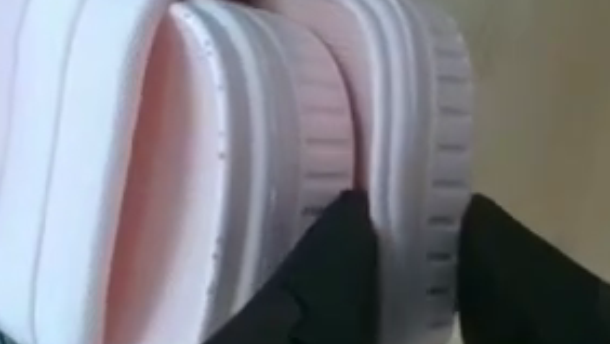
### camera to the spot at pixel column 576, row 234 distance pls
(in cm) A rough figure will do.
26 cm.

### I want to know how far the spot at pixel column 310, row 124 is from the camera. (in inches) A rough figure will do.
4 in.

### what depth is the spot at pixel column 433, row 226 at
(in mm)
98 mm.

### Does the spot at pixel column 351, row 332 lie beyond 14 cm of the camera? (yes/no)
No.

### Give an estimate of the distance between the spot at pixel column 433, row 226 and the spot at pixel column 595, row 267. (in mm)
184 mm.

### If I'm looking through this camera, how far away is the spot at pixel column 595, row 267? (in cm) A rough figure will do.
26 cm.

